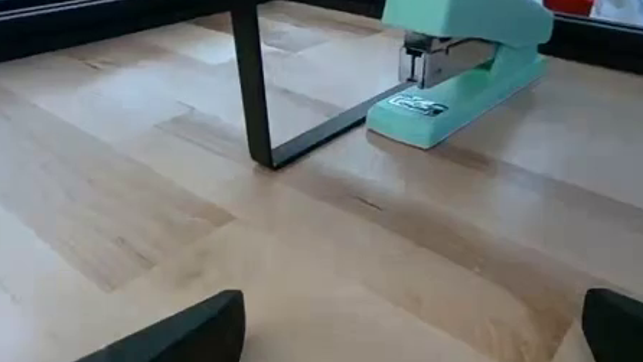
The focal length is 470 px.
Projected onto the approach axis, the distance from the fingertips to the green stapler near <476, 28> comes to 11.8cm.
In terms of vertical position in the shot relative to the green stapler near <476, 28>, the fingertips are further down.
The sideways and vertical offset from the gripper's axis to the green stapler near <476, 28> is 3.1cm right and 6.7cm up.
